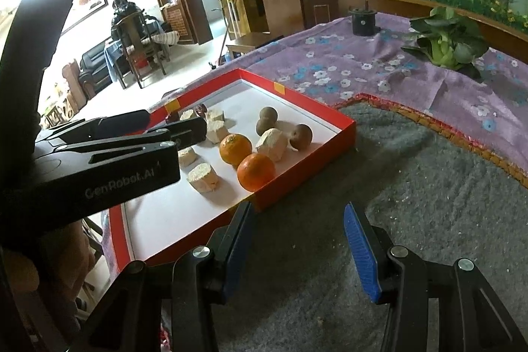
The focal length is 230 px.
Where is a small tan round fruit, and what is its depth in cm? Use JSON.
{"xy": [301, 138], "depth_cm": 23.3}
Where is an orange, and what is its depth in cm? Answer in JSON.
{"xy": [257, 169], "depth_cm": 19.3}
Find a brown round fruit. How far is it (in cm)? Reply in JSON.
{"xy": [265, 121], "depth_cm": 26.8}
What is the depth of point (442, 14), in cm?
30.6
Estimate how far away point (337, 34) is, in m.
0.521
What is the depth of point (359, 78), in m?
0.354
